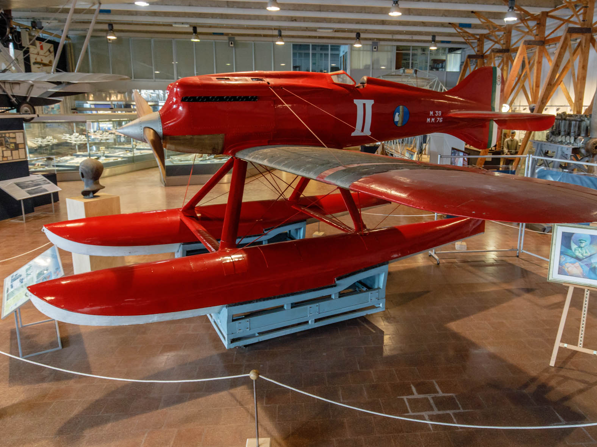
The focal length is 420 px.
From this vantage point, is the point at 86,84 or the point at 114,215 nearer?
the point at 114,215

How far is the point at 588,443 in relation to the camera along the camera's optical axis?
3.13 metres

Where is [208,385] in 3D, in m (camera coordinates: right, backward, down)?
(-0.85, -4.07, 1.55)

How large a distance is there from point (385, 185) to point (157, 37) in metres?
24.2

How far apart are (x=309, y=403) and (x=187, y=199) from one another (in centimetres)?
884

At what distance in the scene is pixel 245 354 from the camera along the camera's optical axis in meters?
4.55

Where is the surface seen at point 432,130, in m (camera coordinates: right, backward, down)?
(2.20, -6.78, -1.52)

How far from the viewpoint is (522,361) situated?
4.25 meters

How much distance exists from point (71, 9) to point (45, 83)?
405 centimetres

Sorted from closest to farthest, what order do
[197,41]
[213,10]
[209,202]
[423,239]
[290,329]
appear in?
[290,329], [423,239], [209,202], [213,10], [197,41]

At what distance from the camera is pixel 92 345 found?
15.8 ft

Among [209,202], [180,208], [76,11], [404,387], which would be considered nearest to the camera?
[404,387]

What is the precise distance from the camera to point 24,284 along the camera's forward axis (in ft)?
14.7

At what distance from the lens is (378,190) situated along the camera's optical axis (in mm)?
2999

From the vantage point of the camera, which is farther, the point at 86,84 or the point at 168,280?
the point at 86,84

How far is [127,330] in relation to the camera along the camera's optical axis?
514 cm

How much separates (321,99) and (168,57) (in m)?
21.3

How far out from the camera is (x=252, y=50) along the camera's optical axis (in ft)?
80.4

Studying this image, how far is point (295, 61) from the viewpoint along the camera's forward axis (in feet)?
83.4

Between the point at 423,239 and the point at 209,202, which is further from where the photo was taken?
the point at 209,202

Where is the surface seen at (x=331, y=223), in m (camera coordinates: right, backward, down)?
(0.48, -5.95, 0.00)

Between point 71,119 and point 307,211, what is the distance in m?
10.6

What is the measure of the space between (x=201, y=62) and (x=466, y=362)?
2385 centimetres
